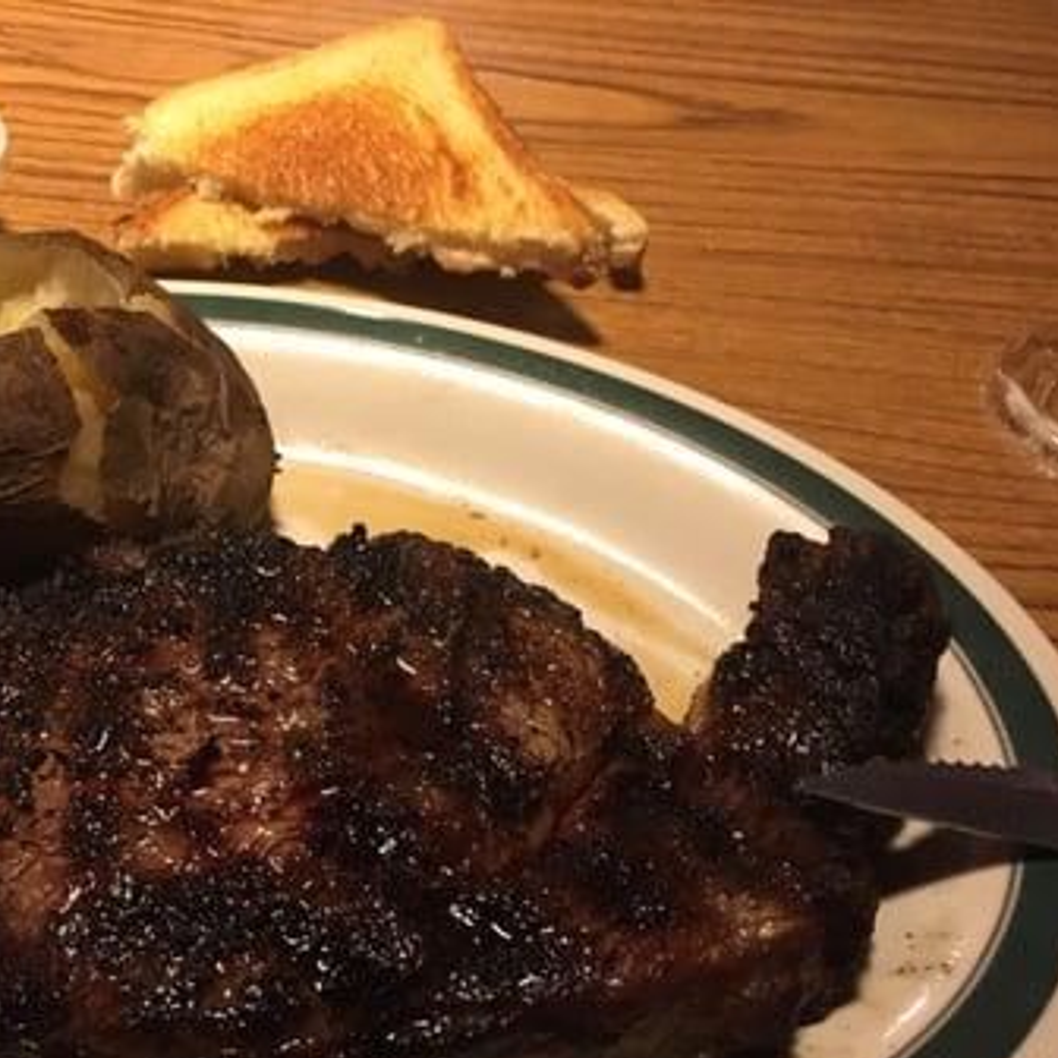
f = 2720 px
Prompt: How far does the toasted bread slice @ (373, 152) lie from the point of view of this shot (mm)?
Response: 709

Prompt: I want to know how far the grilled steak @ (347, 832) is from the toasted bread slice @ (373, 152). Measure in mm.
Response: 275

